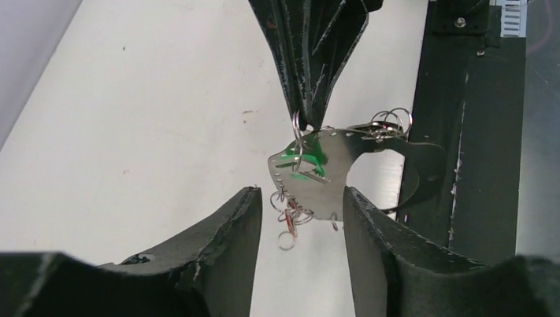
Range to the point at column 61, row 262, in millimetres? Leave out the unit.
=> 36
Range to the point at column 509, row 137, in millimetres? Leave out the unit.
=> 392
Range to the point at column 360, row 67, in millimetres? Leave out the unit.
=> 483
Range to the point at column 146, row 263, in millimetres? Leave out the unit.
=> 70
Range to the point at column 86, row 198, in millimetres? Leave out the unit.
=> 553
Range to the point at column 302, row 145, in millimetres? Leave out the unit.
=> 184
